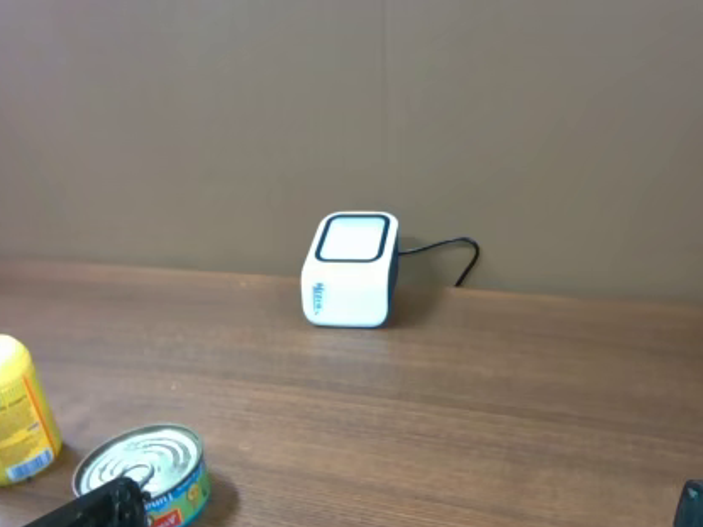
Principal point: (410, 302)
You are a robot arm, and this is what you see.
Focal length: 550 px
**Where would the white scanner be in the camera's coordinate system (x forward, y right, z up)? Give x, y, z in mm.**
[547, -60, 32]

